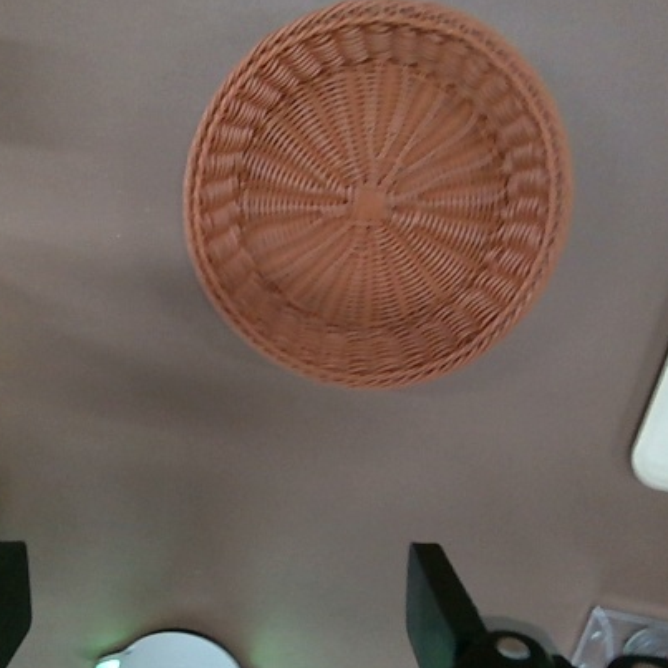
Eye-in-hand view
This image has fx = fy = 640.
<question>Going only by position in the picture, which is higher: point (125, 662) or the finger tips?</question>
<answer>The finger tips.</answer>
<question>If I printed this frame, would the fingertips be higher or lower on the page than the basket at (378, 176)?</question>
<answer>Lower.</answer>
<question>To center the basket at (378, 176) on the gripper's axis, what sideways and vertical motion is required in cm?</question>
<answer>Right by 10.1 centimetres, then up by 12.9 centimetres.</answer>
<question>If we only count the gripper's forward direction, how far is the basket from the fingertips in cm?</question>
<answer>About 38.3 centimetres.</answer>
